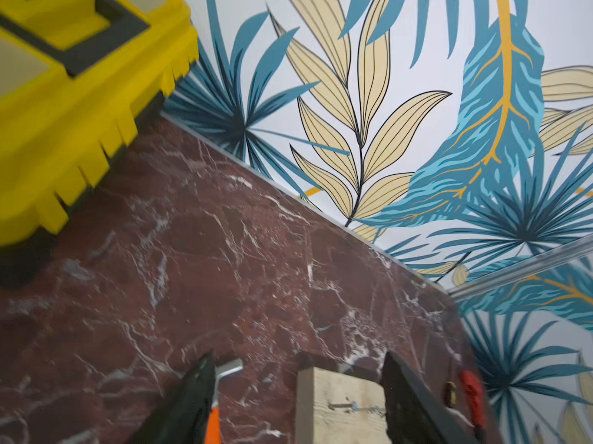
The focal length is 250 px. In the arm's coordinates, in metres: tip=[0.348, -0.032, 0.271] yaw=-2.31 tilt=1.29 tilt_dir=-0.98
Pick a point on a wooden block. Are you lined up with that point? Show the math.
Wooden block: pixel (324, 426)
Spot straight below the gripper: (130, 423)
Error right in the image ≈ 0.215 m
Error up in the image ≈ 0.006 m
Image right, in the arm's axes = (cos(yaw), sin(yaw)) = (cos(-2.31), sin(-2.31)) = (-0.674, -0.739)
Image up, in the arm's axes = (-sin(yaw), cos(yaw)) = (0.739, -0.674)
Move = error right * image right + error up * image up = 0.215 * (-0.674, -0.739) + 0.006 * (0.739, -0.674) = (-0.140, -0.163) m
New position = tip + move = (0.348, -0.032) + (-0.140, -0.163) = (0.208, -0.195) m
Distance to move = sqrt((-0.140)^2 + (-0.163)^2) = 0.215 m
Lined up (within 0.02 m)? 0.215 >= 0.02, so no
